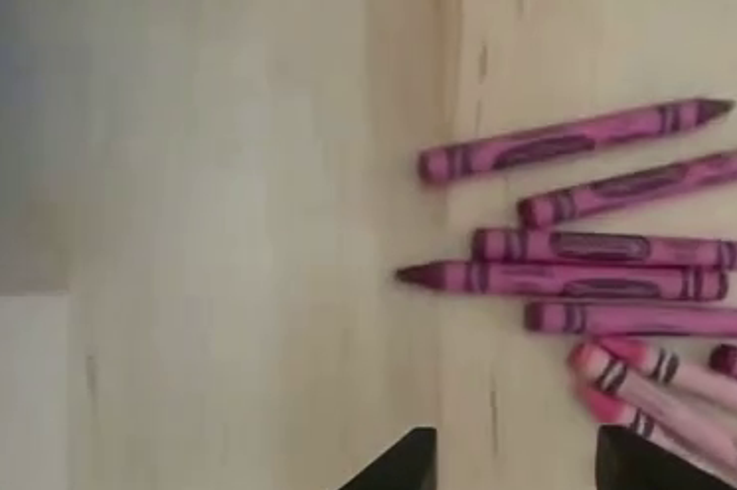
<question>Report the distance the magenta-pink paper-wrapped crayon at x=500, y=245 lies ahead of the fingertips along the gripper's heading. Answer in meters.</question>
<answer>Around 0.070 meters</answer>
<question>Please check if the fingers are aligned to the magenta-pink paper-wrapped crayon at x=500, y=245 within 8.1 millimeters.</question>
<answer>No</answer>
